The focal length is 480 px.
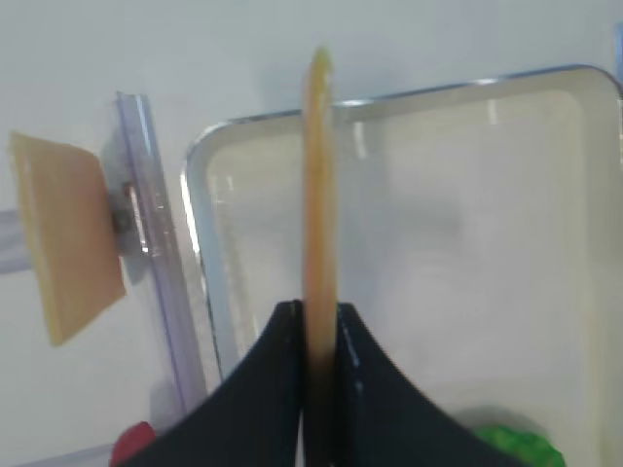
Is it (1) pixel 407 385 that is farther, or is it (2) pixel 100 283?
(2) pixel 100 283

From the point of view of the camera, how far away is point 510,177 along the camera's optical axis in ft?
0.986

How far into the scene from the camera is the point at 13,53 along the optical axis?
26.3 cm

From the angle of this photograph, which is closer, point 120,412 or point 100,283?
point 100,283

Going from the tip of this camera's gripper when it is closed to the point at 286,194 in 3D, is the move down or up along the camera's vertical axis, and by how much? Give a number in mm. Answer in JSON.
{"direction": "up", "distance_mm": 39}

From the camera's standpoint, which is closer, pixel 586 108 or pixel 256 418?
pixel 256 418

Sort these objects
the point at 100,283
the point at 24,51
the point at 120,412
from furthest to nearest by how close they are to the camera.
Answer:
the point at 120,412
the point at 24,51
the point at 100,283

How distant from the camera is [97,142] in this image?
0.273 m

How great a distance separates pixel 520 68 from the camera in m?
0.293

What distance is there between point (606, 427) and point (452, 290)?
0.146 m

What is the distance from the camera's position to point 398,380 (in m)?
0.082

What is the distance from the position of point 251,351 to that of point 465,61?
25.2 cm

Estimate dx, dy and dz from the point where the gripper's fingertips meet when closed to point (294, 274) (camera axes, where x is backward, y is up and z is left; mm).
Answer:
(-175, -11, 12)

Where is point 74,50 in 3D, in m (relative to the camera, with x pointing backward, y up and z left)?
(-0.266, 0.090, 0.132)

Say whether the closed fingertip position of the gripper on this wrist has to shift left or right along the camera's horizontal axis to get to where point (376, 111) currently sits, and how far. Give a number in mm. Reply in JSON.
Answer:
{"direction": "right", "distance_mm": 37}

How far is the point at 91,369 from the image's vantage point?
286 mm

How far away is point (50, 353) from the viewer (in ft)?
0.926

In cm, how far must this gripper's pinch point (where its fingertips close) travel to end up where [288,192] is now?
17.4

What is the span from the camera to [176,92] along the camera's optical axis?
275mm

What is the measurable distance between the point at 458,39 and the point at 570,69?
0.072 metres

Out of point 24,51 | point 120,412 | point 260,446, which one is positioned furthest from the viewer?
point 120,412

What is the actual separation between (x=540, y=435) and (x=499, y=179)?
0.177 m

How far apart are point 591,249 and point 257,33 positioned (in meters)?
0.249

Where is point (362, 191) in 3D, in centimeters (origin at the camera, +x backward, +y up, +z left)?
(-29.5, 1.3, -3.1)

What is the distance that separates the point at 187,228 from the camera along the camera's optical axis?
0.283 m

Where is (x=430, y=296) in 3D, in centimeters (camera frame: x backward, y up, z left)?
(-30.6, -5.4, -7.6)
